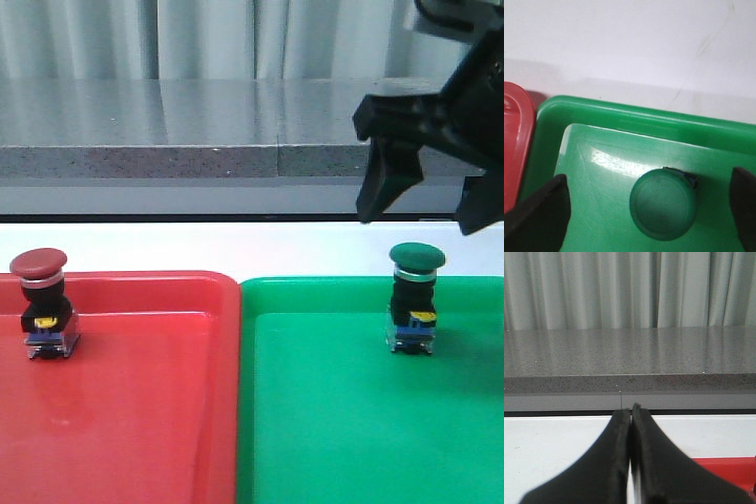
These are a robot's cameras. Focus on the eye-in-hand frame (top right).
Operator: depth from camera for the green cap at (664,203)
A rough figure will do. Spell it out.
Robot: fourteen centimetres
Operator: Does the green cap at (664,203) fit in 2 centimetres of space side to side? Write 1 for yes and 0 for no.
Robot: 0
